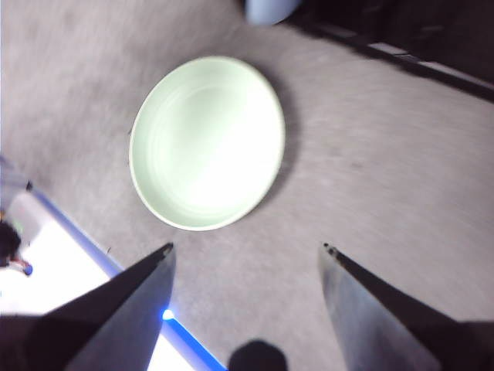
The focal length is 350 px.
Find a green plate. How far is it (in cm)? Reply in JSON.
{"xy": [207, 141], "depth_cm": 41.6}
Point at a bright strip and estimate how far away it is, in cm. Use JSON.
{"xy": [70, 263], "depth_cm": 47.8}
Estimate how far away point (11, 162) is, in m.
0.552
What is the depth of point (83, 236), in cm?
47.8
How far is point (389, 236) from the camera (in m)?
0.326
